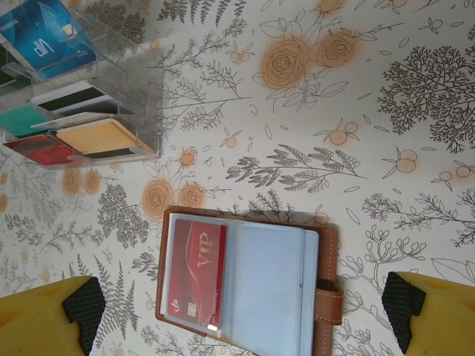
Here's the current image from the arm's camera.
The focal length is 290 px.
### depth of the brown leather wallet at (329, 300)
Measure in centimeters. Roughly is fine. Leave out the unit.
19

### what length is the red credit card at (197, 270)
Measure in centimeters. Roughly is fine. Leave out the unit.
9

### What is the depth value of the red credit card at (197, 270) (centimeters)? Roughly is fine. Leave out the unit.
25

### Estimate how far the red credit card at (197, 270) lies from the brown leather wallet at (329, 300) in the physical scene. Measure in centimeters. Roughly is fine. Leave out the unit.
11

